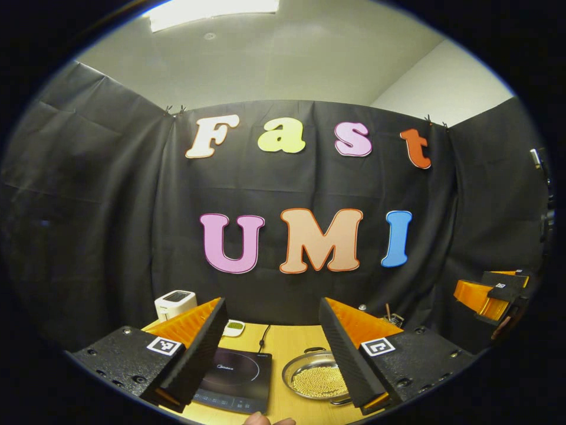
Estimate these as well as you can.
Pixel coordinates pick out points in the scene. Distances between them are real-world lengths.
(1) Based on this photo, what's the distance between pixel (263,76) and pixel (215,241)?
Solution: around 1.49m
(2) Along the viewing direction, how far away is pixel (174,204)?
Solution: around 0.85m
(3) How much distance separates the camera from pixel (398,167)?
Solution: around 0.76m
